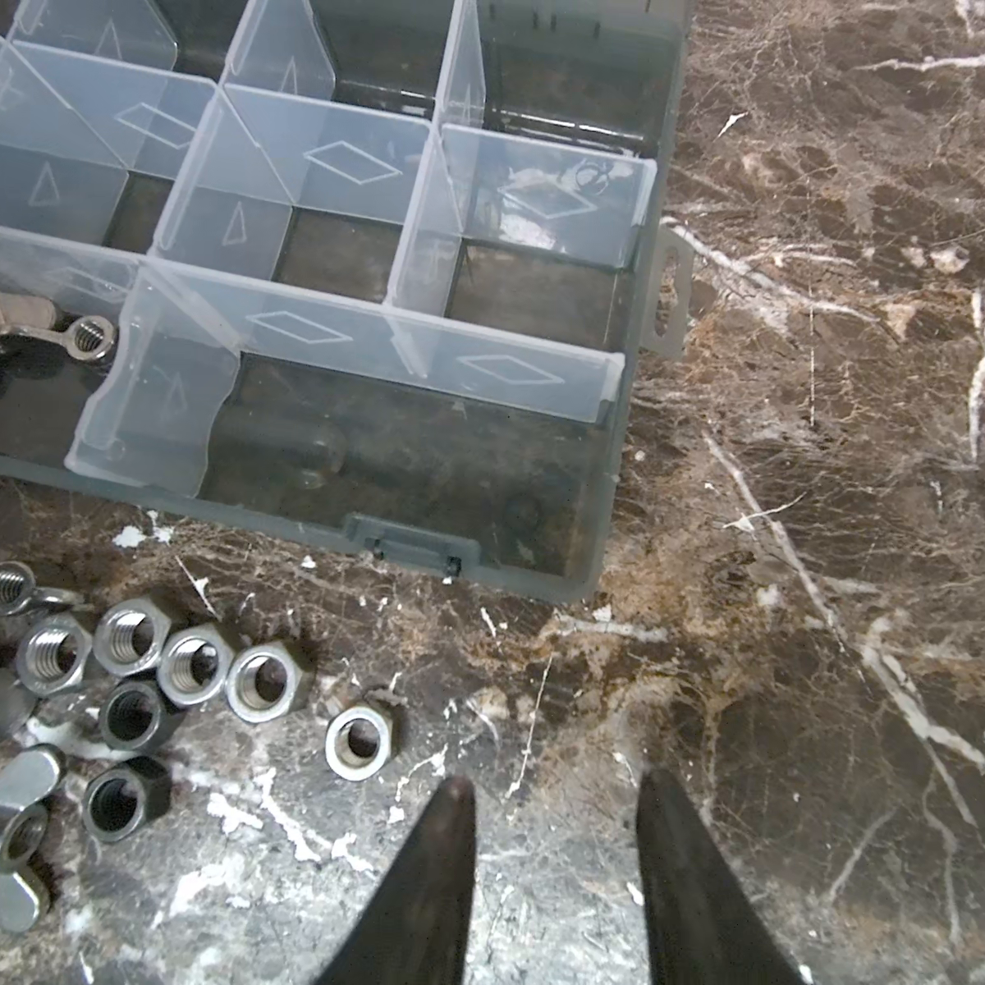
> How far in front of the tool tip does the small silver nut near 272,679 sit along the gripper's axis, ignoring sideways offset?
(a) 3.4in
(b) 7.2in
a
> sideways move needed to align with the small silver nut near 272,679?
(a) right 3.9in
(b) left 3.9in
b
